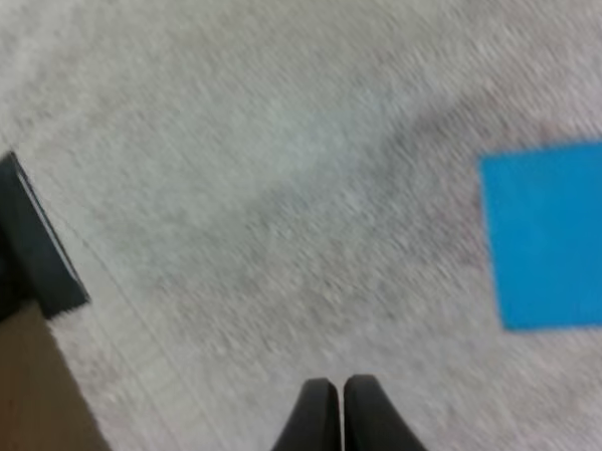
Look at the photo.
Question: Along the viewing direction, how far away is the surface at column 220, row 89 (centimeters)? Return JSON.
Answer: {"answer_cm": 24.3}

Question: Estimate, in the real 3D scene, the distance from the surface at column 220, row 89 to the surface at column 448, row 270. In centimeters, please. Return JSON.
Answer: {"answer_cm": 11.2}

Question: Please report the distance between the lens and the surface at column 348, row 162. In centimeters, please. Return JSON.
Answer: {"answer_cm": 22.7}

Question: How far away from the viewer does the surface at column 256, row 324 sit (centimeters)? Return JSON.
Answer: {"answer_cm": 24.2}

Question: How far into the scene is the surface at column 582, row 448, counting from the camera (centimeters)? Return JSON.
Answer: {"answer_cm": 20.4}

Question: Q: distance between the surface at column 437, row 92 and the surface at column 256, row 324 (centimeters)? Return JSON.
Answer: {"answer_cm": 11.1}

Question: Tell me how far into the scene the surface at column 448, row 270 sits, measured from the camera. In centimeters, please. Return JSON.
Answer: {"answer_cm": 21.7}

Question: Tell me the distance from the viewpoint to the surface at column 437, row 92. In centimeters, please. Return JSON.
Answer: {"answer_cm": 21.6}

